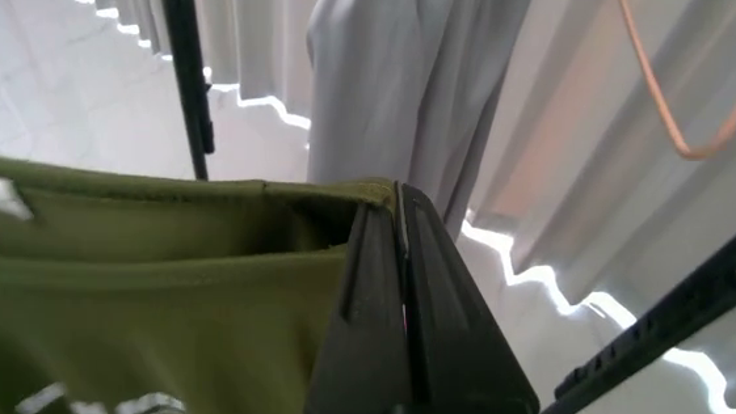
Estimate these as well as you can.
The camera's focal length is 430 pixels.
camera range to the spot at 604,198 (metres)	1.03
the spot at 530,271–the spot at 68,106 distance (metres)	1.73
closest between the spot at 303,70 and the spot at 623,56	spot at 623,56
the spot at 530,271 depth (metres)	1.24
